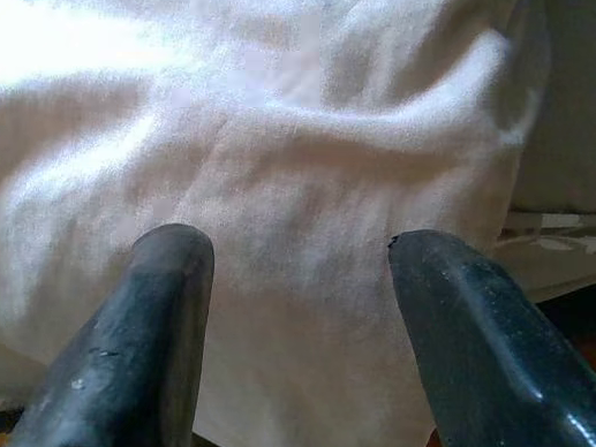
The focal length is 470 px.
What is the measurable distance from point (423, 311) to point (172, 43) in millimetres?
101

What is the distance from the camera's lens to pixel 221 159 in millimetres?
123

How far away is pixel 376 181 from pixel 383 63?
3.2 cm

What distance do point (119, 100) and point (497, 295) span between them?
109 mm

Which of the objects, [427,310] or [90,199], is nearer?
[427,310]

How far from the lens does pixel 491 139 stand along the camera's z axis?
121mm

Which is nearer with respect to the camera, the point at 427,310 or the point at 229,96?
the point at 427,310

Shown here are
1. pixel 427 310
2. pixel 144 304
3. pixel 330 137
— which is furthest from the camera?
pixel 330 137

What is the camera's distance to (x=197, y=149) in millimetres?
124

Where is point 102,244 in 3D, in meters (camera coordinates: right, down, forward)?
(-0.054, 0.006, 0.128)

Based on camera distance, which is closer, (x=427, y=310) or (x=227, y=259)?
(x=427, y=310)

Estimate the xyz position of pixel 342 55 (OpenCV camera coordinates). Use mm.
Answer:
(12, -46, 127)

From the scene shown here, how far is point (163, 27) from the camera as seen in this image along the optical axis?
0.437ft

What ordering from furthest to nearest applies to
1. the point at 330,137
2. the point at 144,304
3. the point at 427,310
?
1. the point at 330,137
2. the point at 427,310
3. the point at 144,304

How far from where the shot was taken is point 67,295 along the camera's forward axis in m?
0.14

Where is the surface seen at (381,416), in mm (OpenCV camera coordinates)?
(25, 59, 143)

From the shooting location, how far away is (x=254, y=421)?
16.1 cm

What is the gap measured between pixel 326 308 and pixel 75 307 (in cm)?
7.5

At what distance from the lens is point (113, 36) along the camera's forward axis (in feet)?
0.44

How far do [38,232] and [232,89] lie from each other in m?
0.07

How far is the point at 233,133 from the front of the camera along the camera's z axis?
121 millimetres

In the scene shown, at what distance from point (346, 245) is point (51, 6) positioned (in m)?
0.12

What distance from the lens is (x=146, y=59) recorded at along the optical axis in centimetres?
12.9
